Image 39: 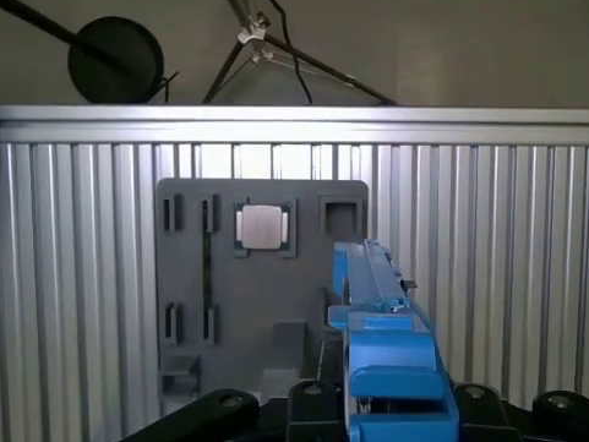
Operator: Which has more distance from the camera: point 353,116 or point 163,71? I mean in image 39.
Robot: Point 163,71, by depth.
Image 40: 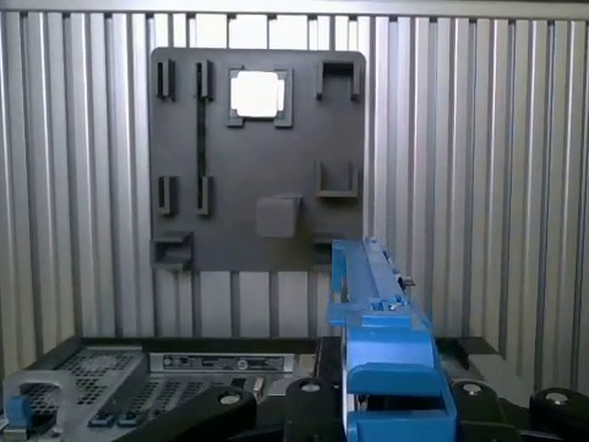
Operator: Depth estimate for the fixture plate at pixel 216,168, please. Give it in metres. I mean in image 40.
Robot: Estimated at 0.478 m.
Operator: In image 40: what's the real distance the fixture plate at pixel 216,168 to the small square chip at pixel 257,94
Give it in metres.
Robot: Roughly 0.082 m in a straight line.
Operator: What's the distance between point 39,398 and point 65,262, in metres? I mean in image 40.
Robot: Estimated: 0.152 m.
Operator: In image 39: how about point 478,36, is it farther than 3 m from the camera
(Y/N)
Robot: N
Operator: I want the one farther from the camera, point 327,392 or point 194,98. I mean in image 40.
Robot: point 194,98
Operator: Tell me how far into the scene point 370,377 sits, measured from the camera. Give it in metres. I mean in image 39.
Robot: 0.110 m from the camera.
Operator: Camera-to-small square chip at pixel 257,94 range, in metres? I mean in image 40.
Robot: Looks like 0.461 m.
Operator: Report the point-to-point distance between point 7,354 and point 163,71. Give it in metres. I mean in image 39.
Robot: Estimated: 0.918 m.
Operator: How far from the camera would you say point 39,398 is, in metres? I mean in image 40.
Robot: The depth is 0.378 m.
